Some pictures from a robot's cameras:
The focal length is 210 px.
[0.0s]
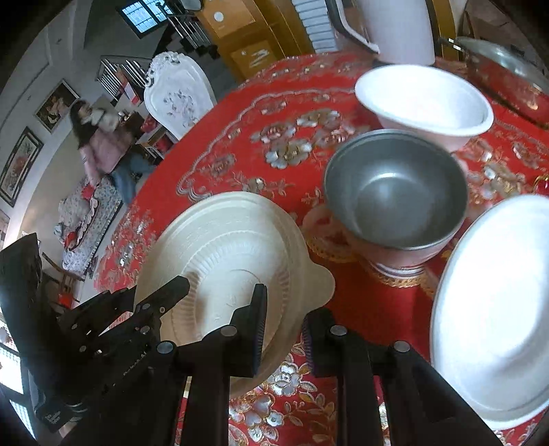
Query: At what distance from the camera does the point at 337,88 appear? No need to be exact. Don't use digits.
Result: two hundred eighty millimetres
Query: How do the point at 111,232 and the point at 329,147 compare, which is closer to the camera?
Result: the point at 329,147
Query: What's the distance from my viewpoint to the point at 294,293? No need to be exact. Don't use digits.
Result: ninety-eight millimetres
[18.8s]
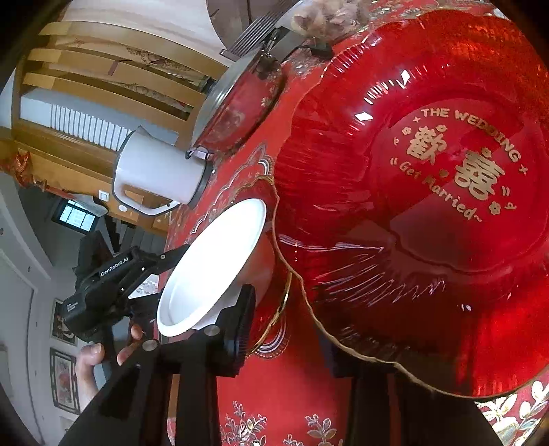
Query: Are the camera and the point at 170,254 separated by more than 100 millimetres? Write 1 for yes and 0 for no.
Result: 1
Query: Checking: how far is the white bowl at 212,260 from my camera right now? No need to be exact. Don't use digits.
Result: one hundred ninety-six millimetres
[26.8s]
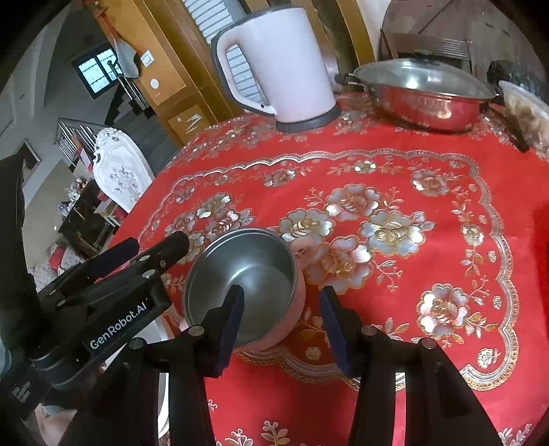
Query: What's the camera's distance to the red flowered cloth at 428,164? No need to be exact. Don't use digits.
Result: two hundred six millimetres
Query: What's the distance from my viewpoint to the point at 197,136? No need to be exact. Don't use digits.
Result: six hundred fifteen millimetres
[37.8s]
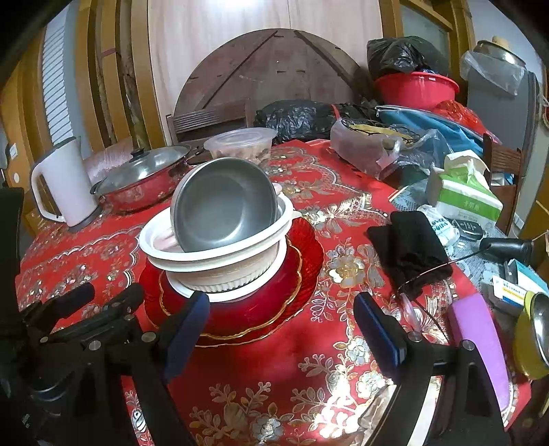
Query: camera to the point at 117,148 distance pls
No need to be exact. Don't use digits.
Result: seven hundred forty-five millimetres
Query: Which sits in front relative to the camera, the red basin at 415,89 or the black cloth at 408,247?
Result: the black cloth
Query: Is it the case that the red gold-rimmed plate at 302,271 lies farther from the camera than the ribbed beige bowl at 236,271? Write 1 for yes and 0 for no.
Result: 1
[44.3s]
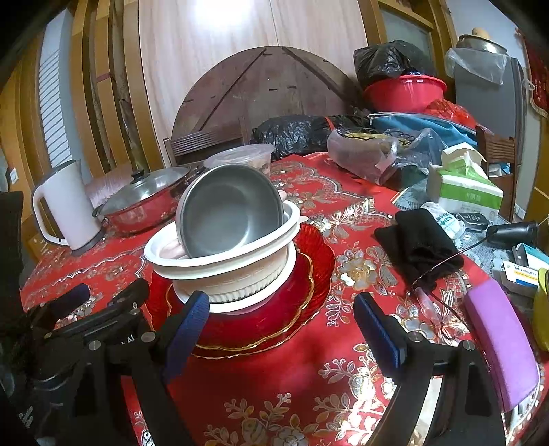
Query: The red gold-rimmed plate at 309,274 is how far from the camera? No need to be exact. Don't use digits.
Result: two hundred five millimetres
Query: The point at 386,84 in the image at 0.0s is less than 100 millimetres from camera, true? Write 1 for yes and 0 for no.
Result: 0
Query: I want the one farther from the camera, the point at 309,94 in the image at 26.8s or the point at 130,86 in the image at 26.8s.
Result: the point at 130,86 in the image at 26.8s
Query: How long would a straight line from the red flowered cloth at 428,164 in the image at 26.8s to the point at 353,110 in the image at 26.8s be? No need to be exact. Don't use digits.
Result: two hundred fifteen millimetres
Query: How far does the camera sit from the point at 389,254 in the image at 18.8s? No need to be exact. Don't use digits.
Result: one hundred two millimetres
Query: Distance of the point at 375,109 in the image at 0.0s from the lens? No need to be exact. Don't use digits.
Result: one hundred forty-five millimetres
